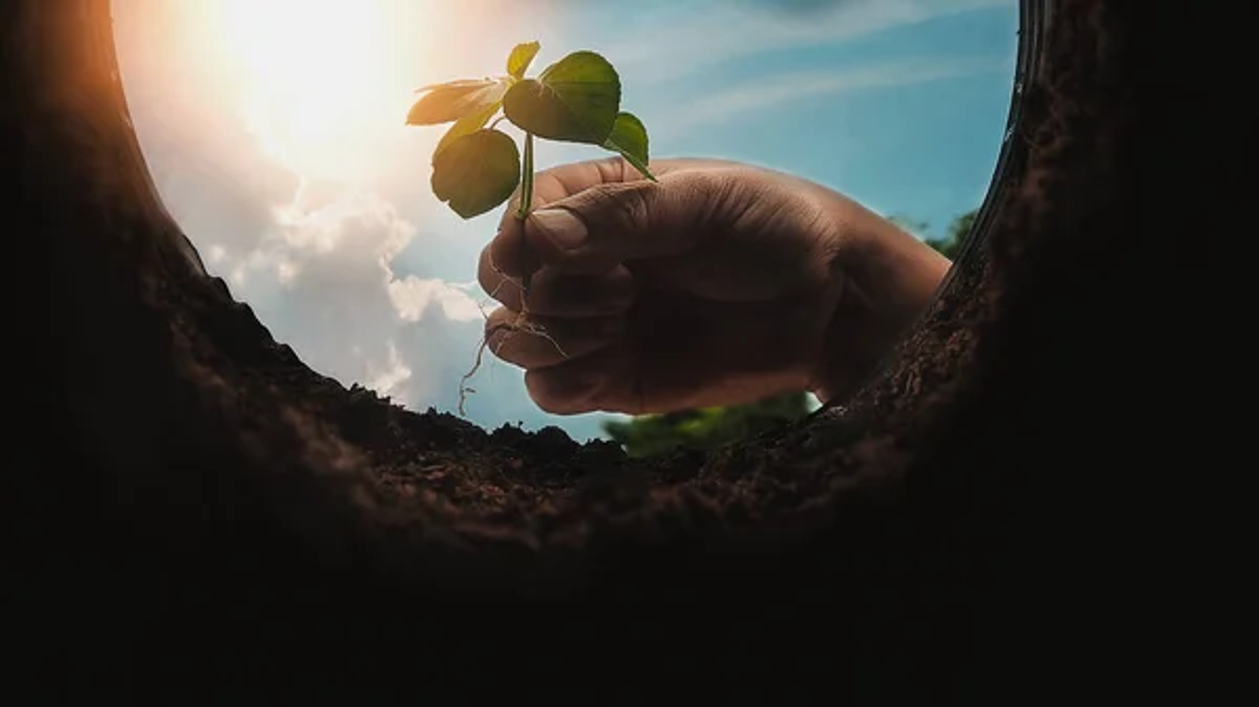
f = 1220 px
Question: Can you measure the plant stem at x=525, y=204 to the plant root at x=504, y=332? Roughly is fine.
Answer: 5 cm

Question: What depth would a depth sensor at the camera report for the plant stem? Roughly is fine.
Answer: 30 cm

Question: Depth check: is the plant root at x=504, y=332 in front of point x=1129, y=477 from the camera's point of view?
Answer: no

